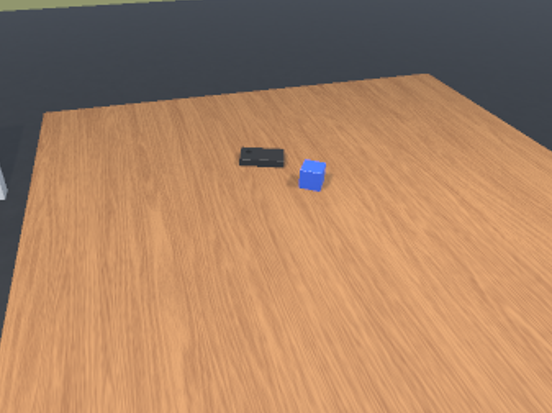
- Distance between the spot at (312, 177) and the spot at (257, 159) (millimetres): 107mm
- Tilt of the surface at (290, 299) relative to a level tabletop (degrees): 0 degrees
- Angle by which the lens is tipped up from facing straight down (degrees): 53 degrees
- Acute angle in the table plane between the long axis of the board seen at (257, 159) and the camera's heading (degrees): 89 degrees
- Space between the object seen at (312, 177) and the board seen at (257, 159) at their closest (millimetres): 40mm
